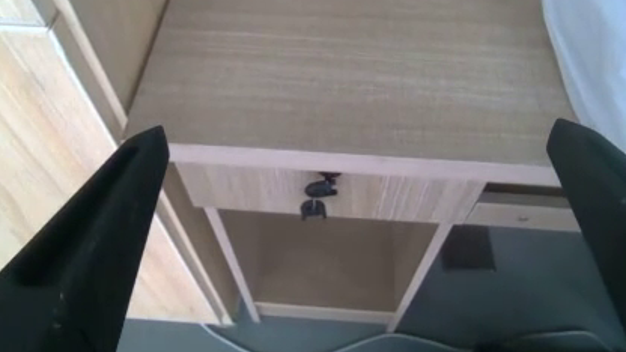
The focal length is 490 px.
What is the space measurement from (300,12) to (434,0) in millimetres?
138

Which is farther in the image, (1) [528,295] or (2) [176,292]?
(1) [528,295]

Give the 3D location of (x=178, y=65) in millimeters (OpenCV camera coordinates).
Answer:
(-123, -101, 460)

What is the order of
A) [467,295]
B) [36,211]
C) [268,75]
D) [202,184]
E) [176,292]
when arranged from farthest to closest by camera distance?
1. [467,295]
2. [176,292]
3. [36,211]
4. [202,184]
5. [268,75]

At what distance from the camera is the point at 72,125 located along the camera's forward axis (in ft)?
1.39

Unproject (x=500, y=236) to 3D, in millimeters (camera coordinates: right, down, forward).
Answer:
(428, 139, 1163)

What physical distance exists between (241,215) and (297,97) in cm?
36.3

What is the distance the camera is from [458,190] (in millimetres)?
479

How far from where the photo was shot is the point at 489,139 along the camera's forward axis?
421 mm

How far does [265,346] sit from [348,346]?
16.8 cm

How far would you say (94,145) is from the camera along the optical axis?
448 mm

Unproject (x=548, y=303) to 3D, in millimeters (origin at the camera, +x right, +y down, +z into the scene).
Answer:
(500, 270, 1083)

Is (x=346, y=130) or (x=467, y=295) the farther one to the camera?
(x=467, y=295)

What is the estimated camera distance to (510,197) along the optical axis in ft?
1.66

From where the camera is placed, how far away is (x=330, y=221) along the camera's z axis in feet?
3.41

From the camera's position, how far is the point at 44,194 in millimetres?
541

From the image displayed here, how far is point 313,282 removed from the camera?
97.4cm

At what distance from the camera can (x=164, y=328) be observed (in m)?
1.06

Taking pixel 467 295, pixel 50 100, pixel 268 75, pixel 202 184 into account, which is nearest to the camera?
pixel 50 100

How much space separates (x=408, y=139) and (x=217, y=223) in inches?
11.51

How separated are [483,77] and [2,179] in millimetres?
490

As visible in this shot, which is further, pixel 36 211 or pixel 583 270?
pixel 583 270

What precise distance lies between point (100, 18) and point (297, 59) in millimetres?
171
